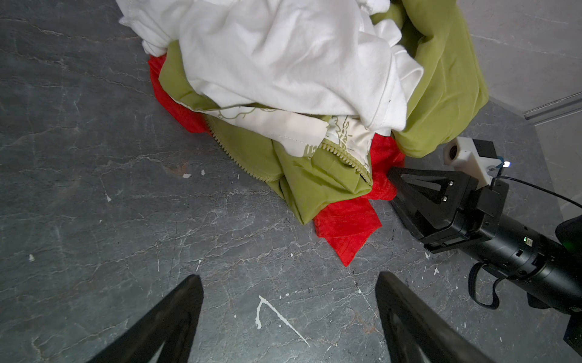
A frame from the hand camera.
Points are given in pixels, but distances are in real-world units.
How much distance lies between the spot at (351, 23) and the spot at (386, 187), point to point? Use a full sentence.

distance from the spot at (351, 23) to the spot at (386, 187) is roughly 7.2 inches

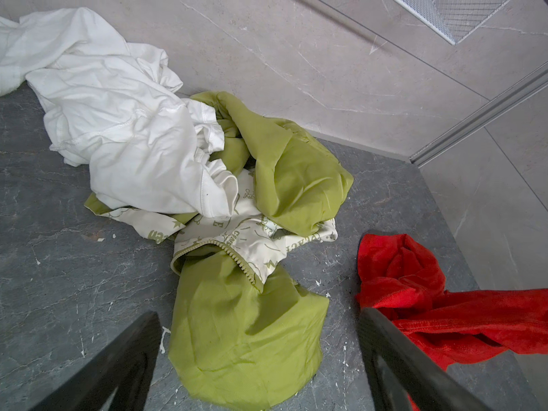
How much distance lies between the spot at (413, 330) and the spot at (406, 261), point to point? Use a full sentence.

distance from the spot at (413, 330) to the spot at (406, 261) is roughly 6.5 inches

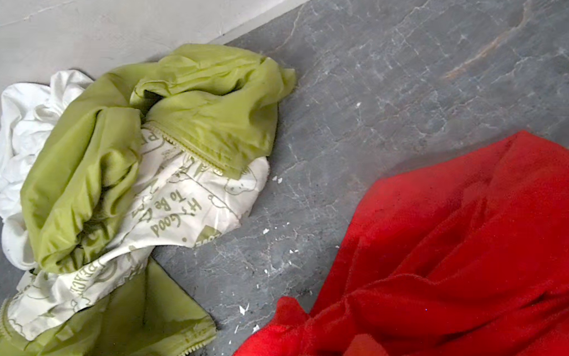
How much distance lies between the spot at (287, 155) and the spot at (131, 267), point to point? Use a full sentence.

distance from the spot at (287, 155) to the spot at (131, 267) is roughly 7.6 inches

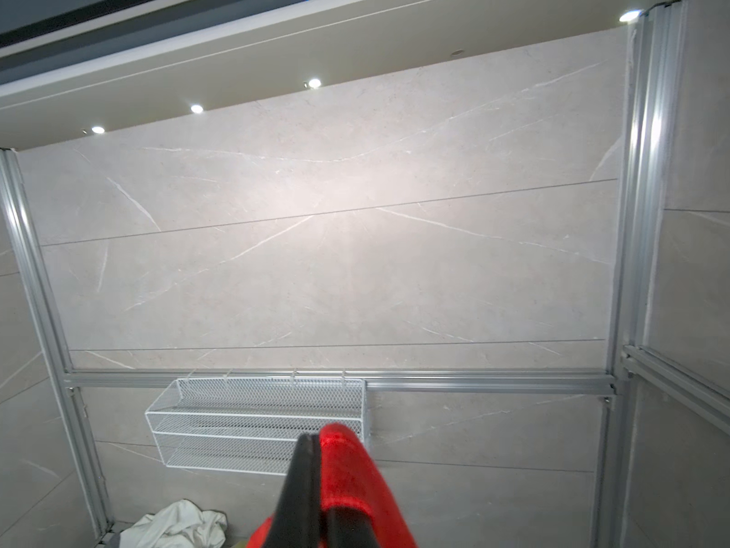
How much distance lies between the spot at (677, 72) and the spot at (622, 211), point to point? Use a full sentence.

distance from the spot at (677, 72) to the spot at (622, 211) is roughly 6.9 inches

